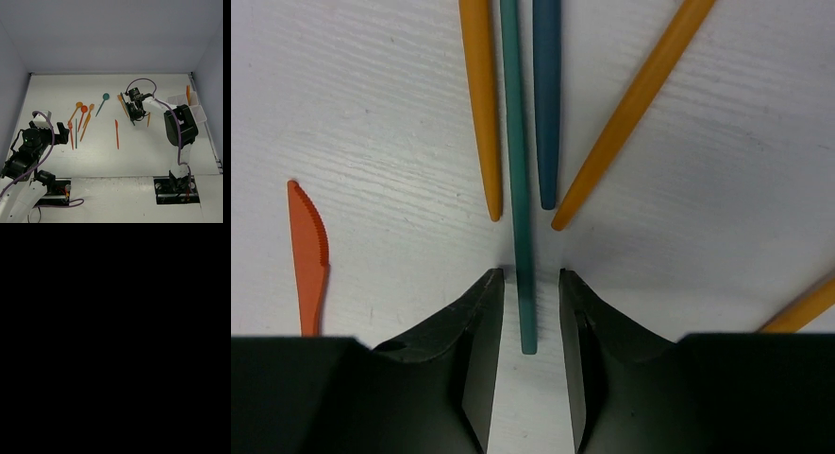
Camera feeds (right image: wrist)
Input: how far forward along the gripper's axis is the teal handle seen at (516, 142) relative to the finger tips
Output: 2.0 cm.
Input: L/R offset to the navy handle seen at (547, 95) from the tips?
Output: 0.5 cm to the right.
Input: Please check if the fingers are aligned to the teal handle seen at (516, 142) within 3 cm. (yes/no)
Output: No.
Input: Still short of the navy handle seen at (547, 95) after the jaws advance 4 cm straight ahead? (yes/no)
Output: No.
